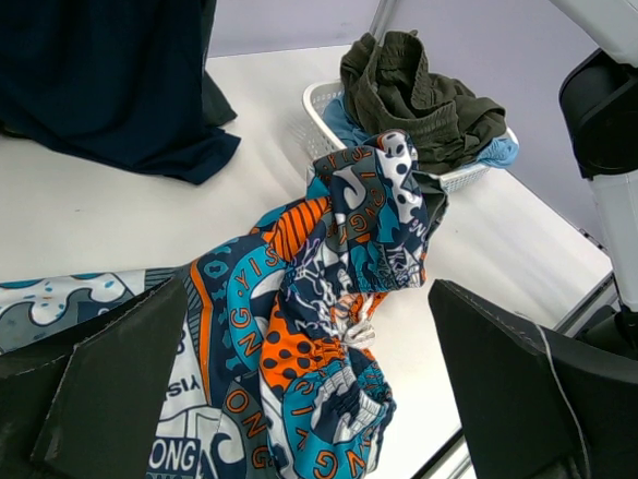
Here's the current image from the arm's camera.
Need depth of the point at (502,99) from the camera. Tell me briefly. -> 84.7cm.
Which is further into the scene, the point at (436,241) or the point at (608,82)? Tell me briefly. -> I'd go with the point at (436,241).
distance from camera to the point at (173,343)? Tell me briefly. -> I'd say 13.6cm.
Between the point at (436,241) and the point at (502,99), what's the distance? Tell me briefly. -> It comes to 41.0cm.
